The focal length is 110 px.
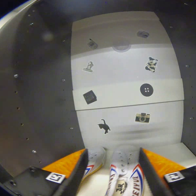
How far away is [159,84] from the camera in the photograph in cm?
26.9

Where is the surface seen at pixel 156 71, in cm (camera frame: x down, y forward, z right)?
(-9.3, 27.0, 16.5)

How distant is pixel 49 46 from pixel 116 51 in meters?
0.20

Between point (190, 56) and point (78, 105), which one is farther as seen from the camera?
point (78, 105)

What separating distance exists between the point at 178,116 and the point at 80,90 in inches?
12.49

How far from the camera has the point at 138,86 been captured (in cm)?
28.7

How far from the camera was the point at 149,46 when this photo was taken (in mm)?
274

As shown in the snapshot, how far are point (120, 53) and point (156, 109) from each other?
221mm

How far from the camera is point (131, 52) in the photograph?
11.43 inches

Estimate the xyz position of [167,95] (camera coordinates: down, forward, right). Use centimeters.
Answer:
(-1.3, 26.1, 19.7)

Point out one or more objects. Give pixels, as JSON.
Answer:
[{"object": "square black-and-white coded tag", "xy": [56, 177]}]

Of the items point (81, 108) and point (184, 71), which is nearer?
point (184, 71)

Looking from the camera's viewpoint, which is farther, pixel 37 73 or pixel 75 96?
pixel 75 96

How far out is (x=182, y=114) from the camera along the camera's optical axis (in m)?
0.24

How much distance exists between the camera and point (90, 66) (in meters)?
0.33

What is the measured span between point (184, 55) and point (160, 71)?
9.7 centimetres

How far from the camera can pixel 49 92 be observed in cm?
23.4

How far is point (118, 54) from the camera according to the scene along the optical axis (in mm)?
302
